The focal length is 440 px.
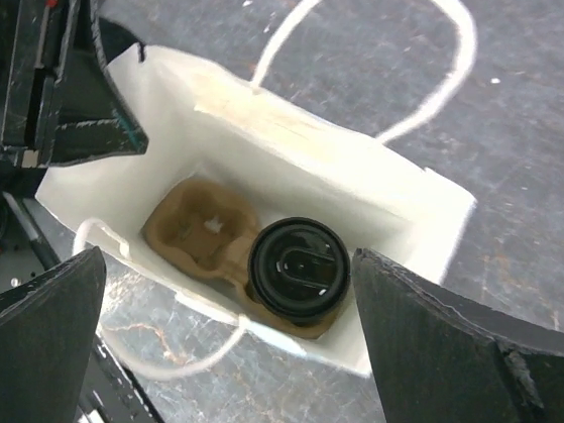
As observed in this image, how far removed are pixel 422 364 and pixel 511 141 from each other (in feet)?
1.698

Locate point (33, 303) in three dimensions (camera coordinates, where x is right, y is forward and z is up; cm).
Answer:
(-5.5, 9.0, -2.0)

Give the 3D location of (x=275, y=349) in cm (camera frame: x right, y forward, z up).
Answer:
(-0.8, 48.4, -15.2)

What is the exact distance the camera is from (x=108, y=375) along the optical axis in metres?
0.468

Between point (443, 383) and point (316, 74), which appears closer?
point (443, 383)

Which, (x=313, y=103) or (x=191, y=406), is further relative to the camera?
(x=313, y=103)

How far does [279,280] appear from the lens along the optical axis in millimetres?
373

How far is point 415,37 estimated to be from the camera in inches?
22.37

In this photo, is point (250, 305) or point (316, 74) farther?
point (316, 74)

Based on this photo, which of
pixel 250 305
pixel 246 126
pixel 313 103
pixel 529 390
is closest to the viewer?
pixel 529 390

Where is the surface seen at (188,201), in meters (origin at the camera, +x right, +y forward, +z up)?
(-0.106, 0.480, 0.011)

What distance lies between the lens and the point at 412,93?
1.812 ft

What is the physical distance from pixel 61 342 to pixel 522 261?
1.713ft

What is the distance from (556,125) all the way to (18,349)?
2.013ft

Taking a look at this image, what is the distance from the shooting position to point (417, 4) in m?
0.578

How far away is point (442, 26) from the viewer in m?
0.573

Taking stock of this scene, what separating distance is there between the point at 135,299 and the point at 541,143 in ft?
1.664

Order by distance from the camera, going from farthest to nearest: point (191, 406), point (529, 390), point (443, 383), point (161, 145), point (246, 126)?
point (191, 406) > point (161, 145) > point (246, 126) > point (443, 383) > point (529, 390)

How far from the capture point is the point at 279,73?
55.1 cm

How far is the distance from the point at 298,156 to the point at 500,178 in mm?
331

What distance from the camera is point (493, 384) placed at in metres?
0.073

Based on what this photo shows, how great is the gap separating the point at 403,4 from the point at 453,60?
98 millimetres

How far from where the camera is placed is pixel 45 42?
18.4 cm
